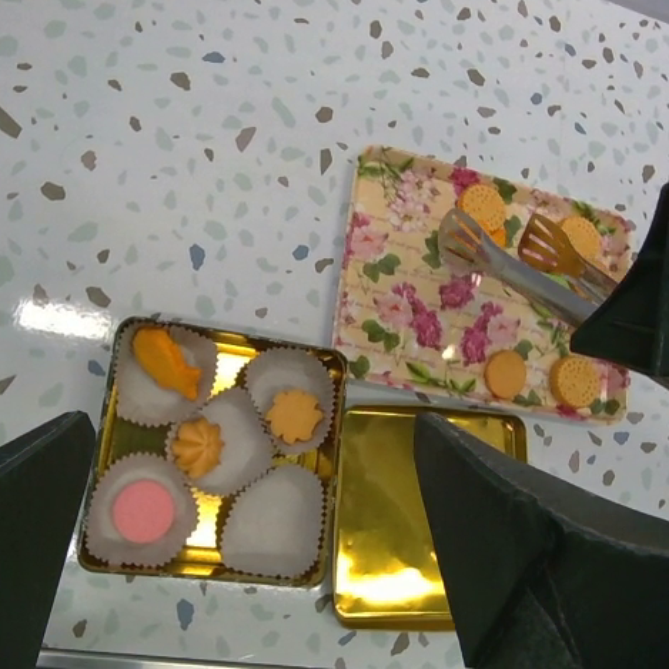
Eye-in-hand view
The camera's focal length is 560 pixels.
Suppose the arm on whichever side of the frame is closer handles the orange fish-shaped cookie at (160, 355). Is that the right-side arm?
Answer:
no
Suppose a robot must pull the orange fish-shaped cookie, not push it, so it lines up with the image centre. Which side of the orange fish-shaped cookie should the gripper hold, right or left?
Answer:
right
